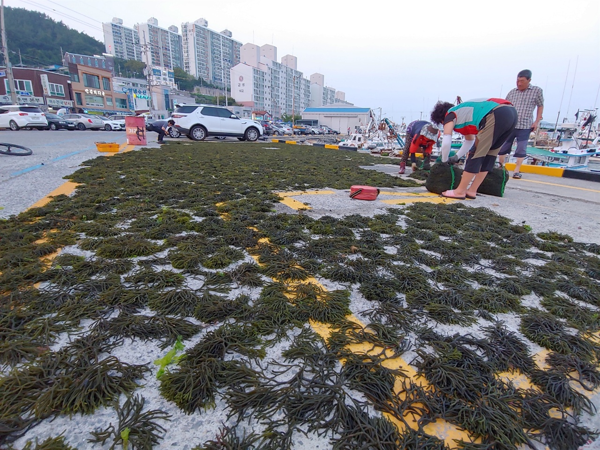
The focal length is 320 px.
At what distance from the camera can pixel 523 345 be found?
1.63 m

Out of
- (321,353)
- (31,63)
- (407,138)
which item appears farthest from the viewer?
(31,63)

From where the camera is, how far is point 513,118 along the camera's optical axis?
4.52 m

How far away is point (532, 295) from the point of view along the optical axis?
218cm

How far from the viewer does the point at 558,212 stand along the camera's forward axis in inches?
176

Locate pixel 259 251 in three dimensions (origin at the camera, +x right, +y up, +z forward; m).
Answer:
(-0.33, -0.21, 2.63)

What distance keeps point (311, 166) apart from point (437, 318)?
664 centimetres

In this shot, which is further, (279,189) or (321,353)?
(279,189)

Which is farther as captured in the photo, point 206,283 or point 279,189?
point 279,189

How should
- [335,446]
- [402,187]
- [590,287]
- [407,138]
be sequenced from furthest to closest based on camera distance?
1. [407,138]
2. [402,187]
3. [590,287]
4. [335,446]

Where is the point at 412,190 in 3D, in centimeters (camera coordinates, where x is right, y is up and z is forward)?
(201, 62, 577)

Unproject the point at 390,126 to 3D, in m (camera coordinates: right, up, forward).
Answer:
(5.03, 5.48, 17.89)

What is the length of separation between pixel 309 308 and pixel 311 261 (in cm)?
63

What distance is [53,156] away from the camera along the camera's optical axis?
7832 mm

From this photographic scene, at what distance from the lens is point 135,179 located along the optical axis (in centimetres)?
520

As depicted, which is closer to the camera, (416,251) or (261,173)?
(416,251)

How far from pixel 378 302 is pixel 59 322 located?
1748mm

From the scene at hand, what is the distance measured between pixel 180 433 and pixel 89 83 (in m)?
72.9

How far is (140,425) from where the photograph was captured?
1146mm

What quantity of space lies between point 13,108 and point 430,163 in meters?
25.9

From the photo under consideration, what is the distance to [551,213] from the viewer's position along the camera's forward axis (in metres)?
4.40

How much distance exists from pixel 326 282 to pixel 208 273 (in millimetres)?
824

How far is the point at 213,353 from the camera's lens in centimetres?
149
